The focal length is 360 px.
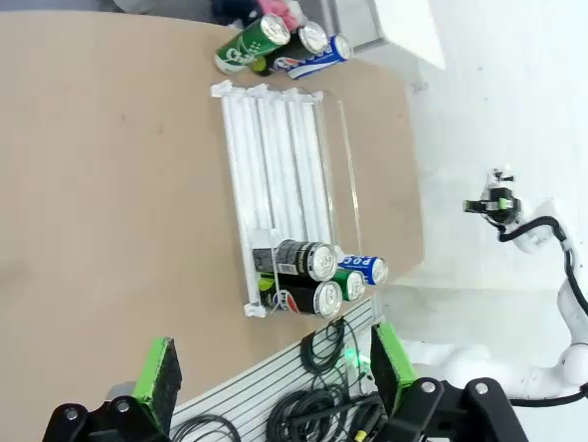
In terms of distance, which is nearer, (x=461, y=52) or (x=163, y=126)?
(x=163, y=126)

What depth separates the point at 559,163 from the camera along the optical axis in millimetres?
1153

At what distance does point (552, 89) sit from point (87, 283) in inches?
62.92

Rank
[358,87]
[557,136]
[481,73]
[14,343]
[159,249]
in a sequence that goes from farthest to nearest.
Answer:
[481,73], [557,136], [358,87], [159,249], [14,343]

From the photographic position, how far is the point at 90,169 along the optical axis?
1.317 ft

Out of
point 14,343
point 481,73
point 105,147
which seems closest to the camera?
point 14,343

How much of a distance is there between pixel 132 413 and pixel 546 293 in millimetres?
1647

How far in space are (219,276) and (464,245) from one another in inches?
47.89

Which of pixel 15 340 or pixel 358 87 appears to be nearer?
pixel 15 340

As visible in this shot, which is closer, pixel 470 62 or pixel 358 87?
pixel 358 87

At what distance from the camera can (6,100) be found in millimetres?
302

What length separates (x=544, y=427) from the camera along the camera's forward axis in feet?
3.72

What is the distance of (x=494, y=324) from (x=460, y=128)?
2.839 ft

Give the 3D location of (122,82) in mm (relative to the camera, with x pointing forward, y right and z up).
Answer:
(446, -241, 199)

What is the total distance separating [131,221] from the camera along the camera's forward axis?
45.0cm

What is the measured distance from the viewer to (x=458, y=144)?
1.38 metres

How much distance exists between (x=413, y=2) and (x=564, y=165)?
866 mm

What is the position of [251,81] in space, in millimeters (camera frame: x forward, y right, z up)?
(612, -76, 251)

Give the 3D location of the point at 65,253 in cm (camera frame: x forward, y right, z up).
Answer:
(36.5, -27.0, -3.7)

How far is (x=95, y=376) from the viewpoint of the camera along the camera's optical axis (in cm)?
37.3

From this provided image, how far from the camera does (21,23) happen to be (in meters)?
0.31

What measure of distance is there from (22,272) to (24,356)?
0.10 meters

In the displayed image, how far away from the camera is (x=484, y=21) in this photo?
1.20 meters
